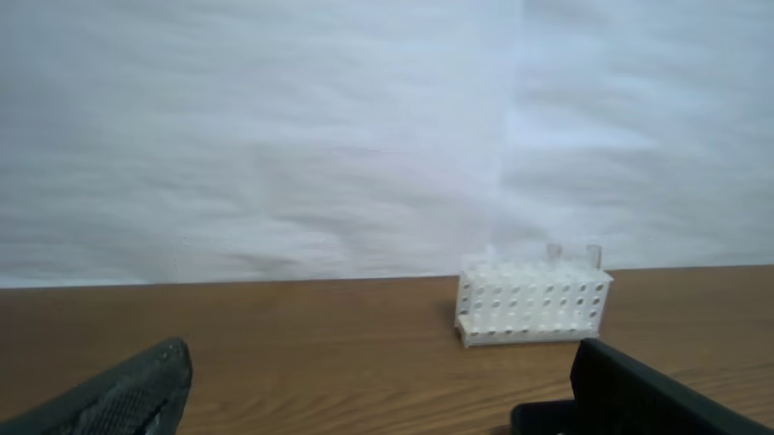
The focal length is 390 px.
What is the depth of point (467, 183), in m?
0.627
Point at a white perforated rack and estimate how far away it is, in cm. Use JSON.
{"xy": [533, 301], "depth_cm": 48.0}
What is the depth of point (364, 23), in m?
0.531
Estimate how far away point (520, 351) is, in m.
0.484
